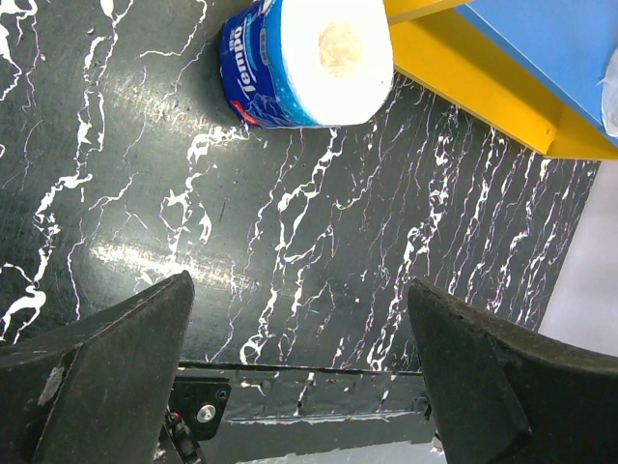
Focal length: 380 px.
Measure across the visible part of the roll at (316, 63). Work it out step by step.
True span ≈ 14.2 cm
Opposite edges: (221, 63), (392, 63)
Span in the image = 392 - 221 = 171 px
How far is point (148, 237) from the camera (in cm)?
33.4
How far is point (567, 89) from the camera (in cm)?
39.5
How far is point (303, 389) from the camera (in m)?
0.482
